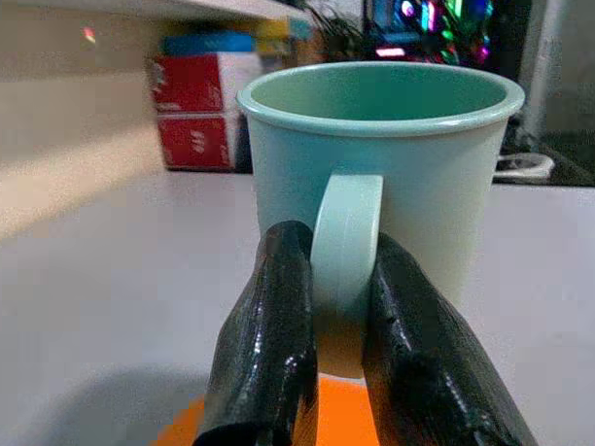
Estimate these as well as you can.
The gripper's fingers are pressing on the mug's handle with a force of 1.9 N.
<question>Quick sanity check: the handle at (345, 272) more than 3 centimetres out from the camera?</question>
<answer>Yes</answer>
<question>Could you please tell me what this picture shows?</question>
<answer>A pale green mug stands on a light-coloured surface, with two dark gripper fingers on either side of its handle.</answer>
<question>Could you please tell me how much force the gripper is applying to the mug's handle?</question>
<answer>The gripper is applying a force of 1.9 N.</answer>
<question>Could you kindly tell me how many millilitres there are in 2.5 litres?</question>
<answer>2500 millilitres</answer>
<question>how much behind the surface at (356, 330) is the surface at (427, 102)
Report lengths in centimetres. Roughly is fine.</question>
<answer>8</answer>
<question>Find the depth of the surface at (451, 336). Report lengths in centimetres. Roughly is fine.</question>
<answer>6</answer>
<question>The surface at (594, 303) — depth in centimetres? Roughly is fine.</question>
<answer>30</answer>
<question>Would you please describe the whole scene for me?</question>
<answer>Two shiny dark gripper fingers are positioned around the handle of a pale green mug on a whitish surface, with something bright orange below them. Behind the mug on the left are red and white boxes with blue and yellow items on top. Colourful lights glow in the blurry background at the upper right.</answer>
